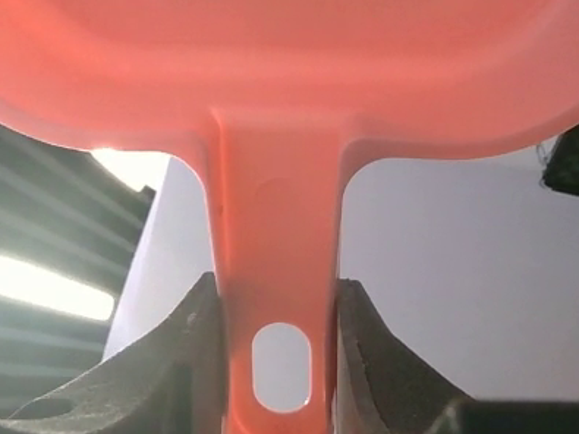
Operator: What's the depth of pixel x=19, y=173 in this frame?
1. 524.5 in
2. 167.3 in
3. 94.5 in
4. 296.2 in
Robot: 3
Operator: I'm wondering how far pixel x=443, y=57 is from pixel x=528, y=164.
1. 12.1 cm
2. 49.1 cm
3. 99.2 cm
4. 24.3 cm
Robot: 3
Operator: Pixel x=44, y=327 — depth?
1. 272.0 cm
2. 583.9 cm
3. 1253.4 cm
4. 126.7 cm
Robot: 1
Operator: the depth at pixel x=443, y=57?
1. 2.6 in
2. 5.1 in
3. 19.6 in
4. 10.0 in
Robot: 2
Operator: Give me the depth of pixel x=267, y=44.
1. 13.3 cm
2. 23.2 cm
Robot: 1
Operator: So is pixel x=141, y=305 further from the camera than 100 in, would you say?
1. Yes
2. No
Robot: 2
